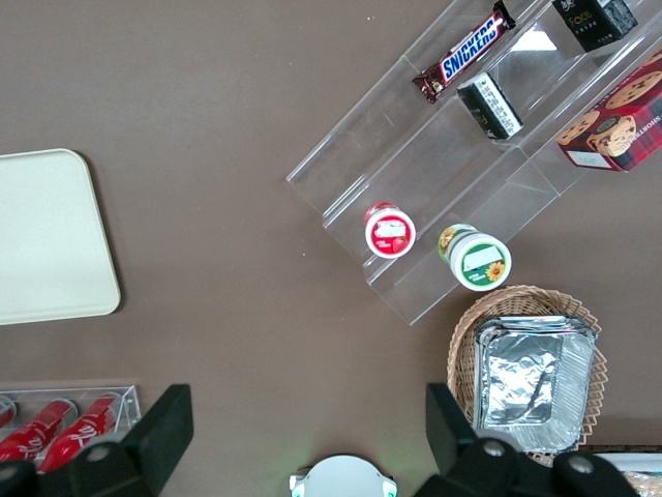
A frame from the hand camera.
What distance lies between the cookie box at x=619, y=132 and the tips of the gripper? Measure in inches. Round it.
14
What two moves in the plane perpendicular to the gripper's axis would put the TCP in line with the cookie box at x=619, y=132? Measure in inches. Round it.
10 right, then 5 up
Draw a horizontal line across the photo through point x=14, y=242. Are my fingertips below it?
yes
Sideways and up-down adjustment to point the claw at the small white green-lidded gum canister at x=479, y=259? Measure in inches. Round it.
6 right, then 1 up
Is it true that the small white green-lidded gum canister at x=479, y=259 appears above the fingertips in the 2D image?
yes
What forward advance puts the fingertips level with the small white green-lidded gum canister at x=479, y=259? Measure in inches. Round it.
9
